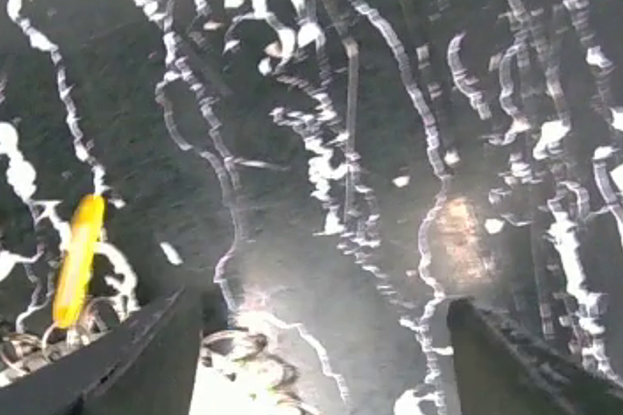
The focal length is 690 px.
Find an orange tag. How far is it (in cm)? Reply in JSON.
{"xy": [78, 258], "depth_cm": 24.8}
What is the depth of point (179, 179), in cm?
27.0
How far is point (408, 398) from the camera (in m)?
0.293
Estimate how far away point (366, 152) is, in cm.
29.5
